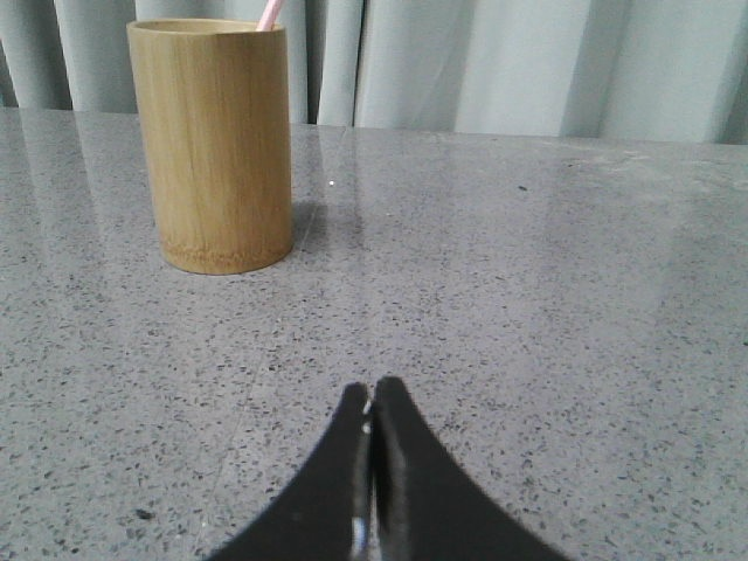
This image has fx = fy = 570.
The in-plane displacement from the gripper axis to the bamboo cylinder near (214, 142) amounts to 8 centimetres left and 3 centimetres up.
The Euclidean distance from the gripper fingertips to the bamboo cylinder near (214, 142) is 22 centimetres.
